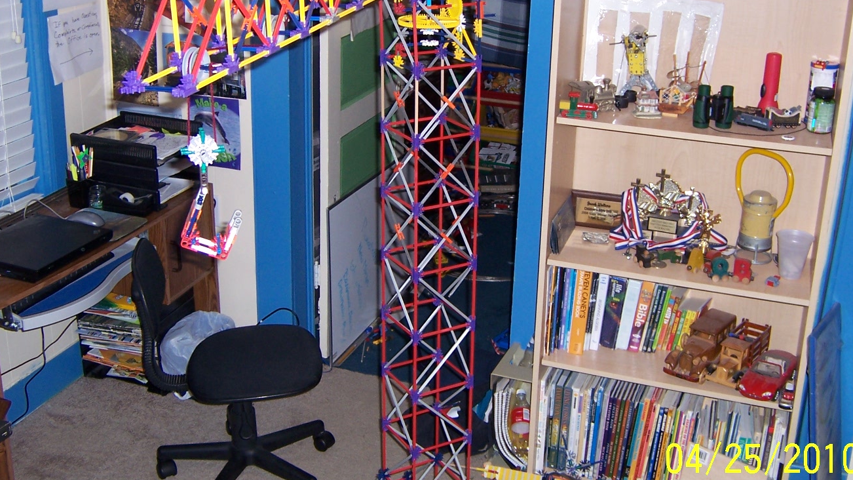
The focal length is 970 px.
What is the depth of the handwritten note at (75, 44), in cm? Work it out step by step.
Opposite edges: (74, 6), (74, 78)
Physical span ≈ 23.3 cm
Apparent span = 78 - 6 = 72 px
Depth = focal length · physical span / apparent span = 970 · 23.3 / 72 = 313.9 cm
